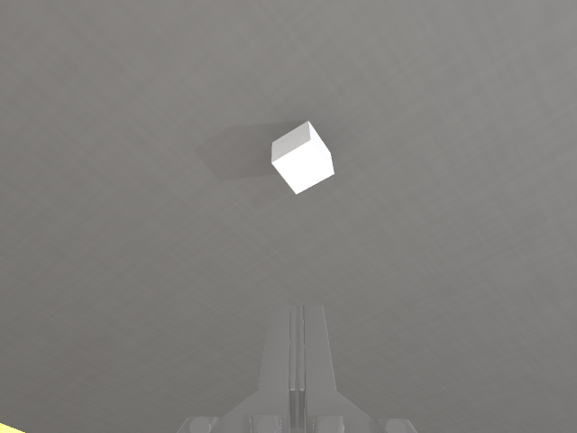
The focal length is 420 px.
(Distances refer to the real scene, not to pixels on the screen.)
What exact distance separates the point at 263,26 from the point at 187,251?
13.2cm

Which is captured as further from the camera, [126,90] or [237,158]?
[237,158]

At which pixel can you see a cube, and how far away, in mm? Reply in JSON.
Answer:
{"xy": [302, 158], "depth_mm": 183}

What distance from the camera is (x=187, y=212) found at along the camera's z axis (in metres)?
0.227

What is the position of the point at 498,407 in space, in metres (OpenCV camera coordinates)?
(0.179, 0.163, 0.359)

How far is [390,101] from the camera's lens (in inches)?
7.46

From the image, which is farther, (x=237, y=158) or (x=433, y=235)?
(x=433, y=235)

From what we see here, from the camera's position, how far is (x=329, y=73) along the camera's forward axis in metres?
0.181

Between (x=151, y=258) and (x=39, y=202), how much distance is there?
0.066m

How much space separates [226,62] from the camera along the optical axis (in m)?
0.178

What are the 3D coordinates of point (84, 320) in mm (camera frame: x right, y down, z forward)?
(-139, 71, 282)

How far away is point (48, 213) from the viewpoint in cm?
22.6

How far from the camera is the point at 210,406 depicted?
35.4 cm

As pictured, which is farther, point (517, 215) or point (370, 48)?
point (517, 215)

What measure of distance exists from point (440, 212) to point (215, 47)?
0.470 feet

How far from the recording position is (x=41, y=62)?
177 mm

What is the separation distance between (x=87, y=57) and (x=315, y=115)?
0.101m

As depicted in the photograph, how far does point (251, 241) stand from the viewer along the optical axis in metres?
0.240
